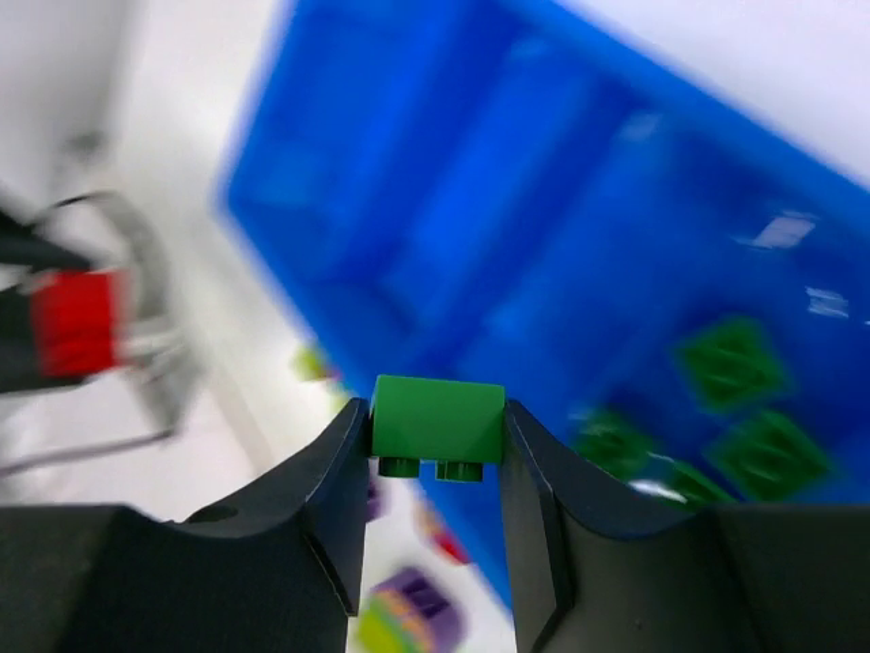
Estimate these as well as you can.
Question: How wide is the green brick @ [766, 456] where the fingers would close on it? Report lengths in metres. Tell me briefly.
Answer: That'd be about 0.034 m.

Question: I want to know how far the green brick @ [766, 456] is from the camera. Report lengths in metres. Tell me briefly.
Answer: It's 0.212 m away.

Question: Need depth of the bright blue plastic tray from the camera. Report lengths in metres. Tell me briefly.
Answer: 0.311 m or so.

